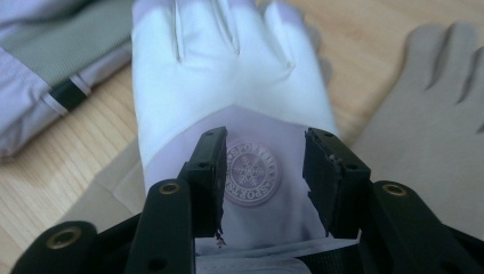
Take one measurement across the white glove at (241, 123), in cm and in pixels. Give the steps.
True size ~ 8.9 cm
Opposite edges: (138, 126), (333, 122)
Size in pixels = sqrt((333 - 138)**2 + (126 - 122)**2) = 195 px
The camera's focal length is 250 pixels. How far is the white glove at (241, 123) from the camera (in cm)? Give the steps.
Distance = focal length * true size / size in pixels = 250 * 8.9 / 195 = 11.4 cm
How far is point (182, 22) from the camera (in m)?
0.125
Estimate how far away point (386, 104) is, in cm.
16.3
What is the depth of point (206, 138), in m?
0.087
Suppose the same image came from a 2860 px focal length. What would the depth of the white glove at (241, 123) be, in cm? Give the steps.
Distance = focal length * true size / size in pixels = 2860 * 8.9 / 195 = 130.5 cm
